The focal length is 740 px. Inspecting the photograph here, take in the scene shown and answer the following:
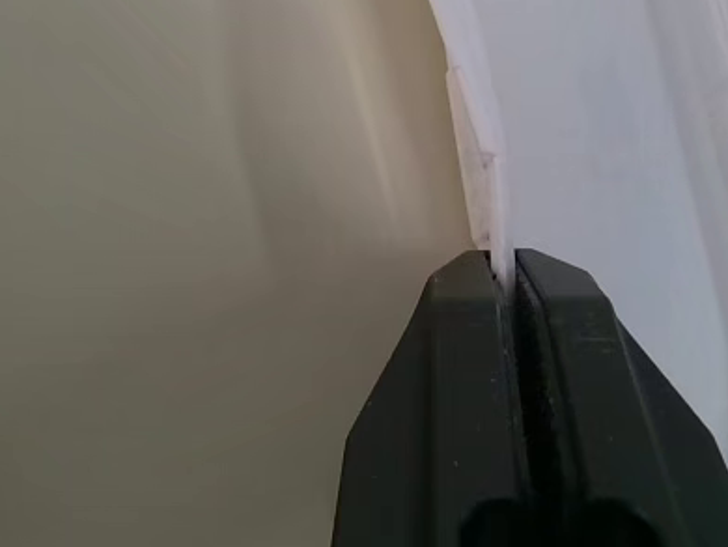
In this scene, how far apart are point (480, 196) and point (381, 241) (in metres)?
0.017

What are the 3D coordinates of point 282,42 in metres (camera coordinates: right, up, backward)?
(-0.012, 0.034, -0.106)

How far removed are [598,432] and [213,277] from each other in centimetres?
5.2

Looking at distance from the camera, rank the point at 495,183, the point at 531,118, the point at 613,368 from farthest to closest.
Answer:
the point at 531,118 > the point at 495,183 > the point at 613,368

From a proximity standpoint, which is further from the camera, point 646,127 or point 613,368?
point 646,127

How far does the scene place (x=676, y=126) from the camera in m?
0.129

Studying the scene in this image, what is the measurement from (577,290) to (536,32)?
0.206 feet

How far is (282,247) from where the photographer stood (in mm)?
99

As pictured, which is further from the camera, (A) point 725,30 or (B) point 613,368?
(A) point 725,30

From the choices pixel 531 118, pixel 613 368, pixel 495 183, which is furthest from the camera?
pixel 531 118

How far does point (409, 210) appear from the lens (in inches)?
4.35

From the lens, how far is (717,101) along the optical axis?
13.2 cm

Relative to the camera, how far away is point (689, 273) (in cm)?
12.4

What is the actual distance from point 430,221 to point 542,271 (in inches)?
1.27

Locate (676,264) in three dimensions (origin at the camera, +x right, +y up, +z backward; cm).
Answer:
(5.4, 0.1, -12.3)

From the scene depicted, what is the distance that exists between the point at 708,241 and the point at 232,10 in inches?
3.51

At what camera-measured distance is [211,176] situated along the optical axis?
3.84 inches

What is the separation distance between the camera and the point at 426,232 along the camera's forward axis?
11.1cm

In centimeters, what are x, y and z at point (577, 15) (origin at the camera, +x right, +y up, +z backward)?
(3.9, 4.7, -12.7)

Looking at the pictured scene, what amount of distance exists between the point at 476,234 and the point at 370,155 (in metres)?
0.024

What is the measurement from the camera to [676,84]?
5.18 inches

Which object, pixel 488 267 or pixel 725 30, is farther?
pixel 725 30

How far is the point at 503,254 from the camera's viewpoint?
0.286ft
